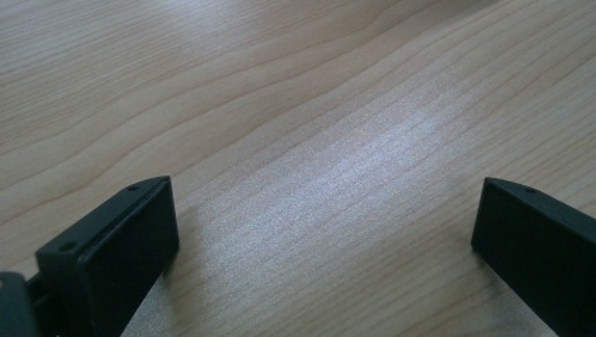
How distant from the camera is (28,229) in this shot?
0.330 feet

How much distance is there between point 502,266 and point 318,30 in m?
0.117

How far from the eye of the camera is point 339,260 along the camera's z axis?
96 millimetres

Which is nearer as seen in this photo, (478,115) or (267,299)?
(267,299)

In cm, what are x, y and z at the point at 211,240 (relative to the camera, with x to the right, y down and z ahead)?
(-2.8, 2.3, 9.9)

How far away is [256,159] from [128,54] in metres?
0.080

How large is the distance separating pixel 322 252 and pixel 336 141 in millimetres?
41

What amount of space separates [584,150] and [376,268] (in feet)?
0.300

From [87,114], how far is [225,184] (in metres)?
0.066

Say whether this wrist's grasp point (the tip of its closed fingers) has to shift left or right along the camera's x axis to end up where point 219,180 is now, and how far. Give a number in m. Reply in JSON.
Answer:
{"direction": "left", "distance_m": 0.037}

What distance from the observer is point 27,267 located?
3.76 inches

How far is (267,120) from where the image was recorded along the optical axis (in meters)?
0.119

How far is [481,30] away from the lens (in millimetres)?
140

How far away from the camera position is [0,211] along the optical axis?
0.103 metres

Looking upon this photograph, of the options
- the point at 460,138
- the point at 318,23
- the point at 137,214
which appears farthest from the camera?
the point at 318,23

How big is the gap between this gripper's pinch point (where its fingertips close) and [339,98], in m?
0.038

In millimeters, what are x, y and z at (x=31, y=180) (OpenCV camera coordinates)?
(-95, 4, 108)

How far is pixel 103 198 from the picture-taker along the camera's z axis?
10.5 centimetres

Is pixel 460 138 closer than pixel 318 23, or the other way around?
pixel 460 138

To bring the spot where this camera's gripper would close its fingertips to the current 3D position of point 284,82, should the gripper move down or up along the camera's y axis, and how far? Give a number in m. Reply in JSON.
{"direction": "up", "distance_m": 0.044}

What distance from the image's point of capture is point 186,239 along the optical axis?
0.099 metres

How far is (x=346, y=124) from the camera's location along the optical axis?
0.386 ft

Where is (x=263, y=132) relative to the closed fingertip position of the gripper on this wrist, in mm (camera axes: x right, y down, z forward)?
(-23, -21, 3)

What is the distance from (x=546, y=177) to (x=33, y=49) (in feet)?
0.710

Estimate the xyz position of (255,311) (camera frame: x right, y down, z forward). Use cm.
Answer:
(-1.3, 4.2, 9.0)

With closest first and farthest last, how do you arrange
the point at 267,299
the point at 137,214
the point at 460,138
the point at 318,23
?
the point at 137,214, the point at 267,299, the point at 460,138, the point at 318,23
